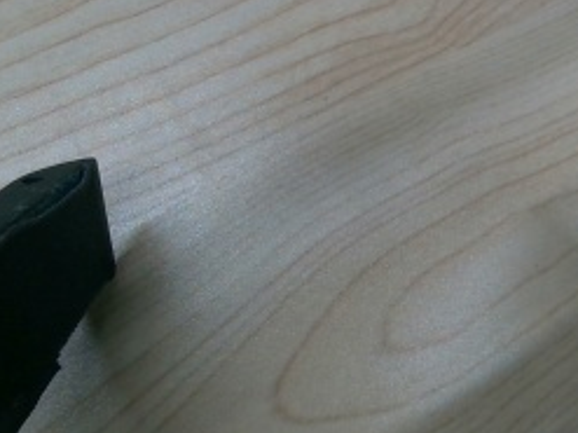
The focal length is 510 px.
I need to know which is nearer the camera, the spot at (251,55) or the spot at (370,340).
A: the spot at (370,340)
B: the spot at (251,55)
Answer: A: the spot at (370,340)
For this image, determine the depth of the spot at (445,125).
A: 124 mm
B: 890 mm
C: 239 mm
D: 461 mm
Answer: A: 124 mm
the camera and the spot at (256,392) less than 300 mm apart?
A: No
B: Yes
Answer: B: Yes
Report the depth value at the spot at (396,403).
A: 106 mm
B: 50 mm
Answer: A: 106 mm
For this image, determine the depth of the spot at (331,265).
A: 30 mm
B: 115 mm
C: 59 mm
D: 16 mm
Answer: B: 115 mm
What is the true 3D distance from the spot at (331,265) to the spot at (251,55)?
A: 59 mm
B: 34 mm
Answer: A: 59 mm
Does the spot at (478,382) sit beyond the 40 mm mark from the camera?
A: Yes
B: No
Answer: A: Yes
